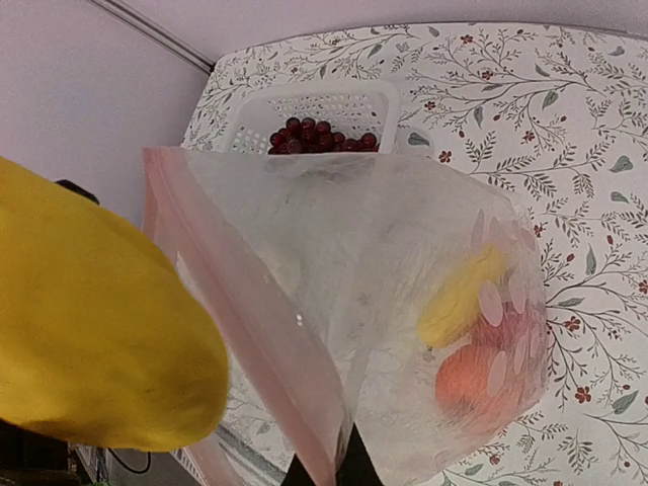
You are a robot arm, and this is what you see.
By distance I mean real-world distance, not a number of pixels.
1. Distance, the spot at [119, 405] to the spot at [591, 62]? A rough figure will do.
526mm
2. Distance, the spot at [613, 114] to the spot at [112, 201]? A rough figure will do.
918mm
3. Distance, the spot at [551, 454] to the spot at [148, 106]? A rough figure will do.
959mm
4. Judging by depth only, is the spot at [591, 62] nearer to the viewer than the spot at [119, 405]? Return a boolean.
false
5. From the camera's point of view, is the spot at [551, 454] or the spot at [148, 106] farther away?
the spot at [148, 106]
